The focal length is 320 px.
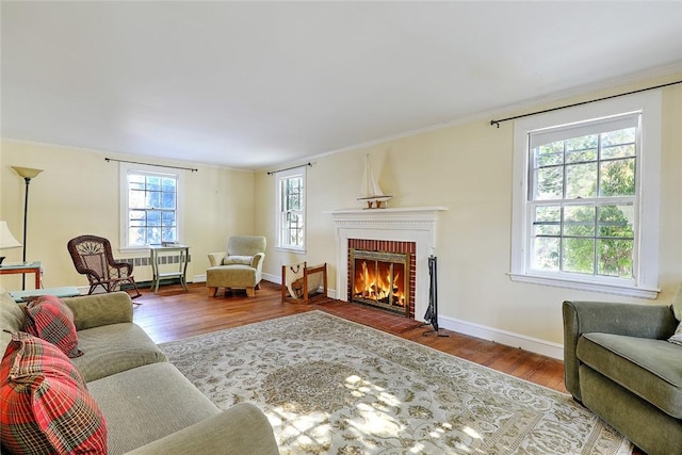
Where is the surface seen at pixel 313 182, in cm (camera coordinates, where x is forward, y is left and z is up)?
(542, 46, 75)

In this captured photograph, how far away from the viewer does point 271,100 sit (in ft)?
9.84

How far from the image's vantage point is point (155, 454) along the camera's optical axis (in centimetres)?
79

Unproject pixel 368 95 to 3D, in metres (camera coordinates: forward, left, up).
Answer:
(2.89, -0.24, 1.19)

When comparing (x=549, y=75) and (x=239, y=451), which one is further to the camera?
(x=549, y=75)

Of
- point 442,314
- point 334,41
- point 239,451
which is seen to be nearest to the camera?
point 239,451

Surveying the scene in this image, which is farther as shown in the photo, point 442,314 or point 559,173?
point 442,314

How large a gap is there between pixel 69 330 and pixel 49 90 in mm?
2313

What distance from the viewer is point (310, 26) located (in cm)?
188

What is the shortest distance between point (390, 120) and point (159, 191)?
4363mm

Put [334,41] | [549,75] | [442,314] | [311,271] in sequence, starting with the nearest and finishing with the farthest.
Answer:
[334,41], [549,75], [442,314], [311,271]

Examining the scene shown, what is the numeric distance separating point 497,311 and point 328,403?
2022 millimetres

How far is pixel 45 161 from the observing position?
4.65 metres

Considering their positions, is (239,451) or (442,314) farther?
(442,314)

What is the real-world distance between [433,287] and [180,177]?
484 cm

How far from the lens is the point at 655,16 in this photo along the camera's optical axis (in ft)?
5.90

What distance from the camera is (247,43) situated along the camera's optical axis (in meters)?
2.05

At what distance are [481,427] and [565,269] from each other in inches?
69.6

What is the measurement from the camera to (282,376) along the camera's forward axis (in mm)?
2383

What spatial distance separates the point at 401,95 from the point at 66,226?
5.19m

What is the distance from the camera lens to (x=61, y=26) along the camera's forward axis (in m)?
1.89

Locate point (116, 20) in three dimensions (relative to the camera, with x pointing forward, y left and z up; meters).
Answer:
(1.83, 1.27, 1.17)

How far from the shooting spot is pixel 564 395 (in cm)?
215
